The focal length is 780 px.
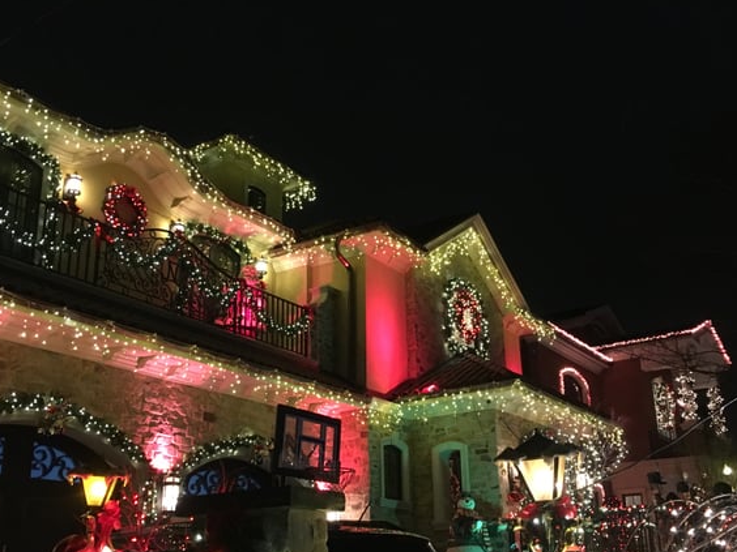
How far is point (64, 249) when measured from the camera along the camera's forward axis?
11.9m

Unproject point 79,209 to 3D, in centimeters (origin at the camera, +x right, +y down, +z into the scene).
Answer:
(-481, -110, 1318)

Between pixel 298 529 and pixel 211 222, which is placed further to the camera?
pixel 211 222

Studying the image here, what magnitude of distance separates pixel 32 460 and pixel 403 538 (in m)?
5.82

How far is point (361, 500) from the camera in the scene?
14.8 m

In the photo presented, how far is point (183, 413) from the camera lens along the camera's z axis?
40.9 feet

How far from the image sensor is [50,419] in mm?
10559

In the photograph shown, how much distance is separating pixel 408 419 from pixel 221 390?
184 inches

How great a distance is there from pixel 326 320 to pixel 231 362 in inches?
173

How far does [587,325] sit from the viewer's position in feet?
97.6

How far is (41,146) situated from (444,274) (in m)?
9.54

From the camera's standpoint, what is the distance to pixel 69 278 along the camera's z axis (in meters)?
11.8

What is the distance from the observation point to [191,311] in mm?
13585

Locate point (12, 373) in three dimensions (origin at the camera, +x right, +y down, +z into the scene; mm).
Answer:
(-4658, 1288, 10302)

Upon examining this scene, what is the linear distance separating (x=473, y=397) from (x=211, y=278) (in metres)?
5.54

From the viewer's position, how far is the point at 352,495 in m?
14.8

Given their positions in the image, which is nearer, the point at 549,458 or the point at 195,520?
the point at 195,520

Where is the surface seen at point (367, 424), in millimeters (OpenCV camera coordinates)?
(-11, 2944, 15282)

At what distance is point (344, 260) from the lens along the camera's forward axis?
16.8 metres

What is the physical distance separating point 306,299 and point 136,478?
6308mm

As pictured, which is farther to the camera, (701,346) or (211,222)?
(701,346)

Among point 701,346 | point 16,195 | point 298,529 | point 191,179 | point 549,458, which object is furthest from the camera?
point 701,346

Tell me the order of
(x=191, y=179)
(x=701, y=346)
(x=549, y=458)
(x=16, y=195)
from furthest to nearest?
(x=701, y=346) > (x=191, y=179) > (x=16, y=195) > (x=549, y=458)
